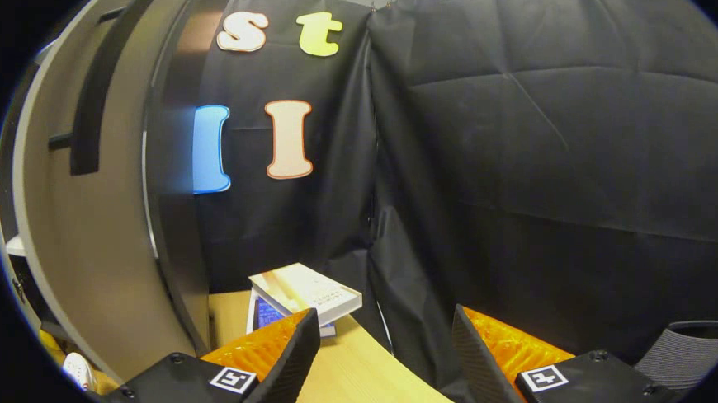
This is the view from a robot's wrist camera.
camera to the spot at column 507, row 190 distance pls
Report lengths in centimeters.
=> The camera sees the spot at column 507, row 190 at a depth of 51.3 cm.
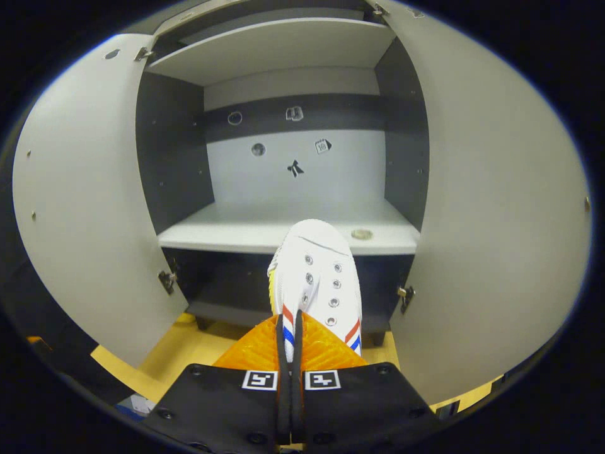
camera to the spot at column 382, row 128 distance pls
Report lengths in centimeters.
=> The camera sees the spot at column 382, row 128 at a depth of 43.5 cm.
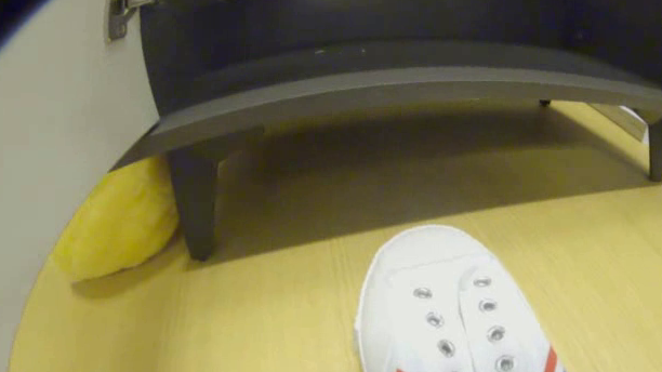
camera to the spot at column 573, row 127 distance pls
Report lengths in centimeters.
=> The camera sees the spot at column 573, row 127 at a depth of 38.8 cm.
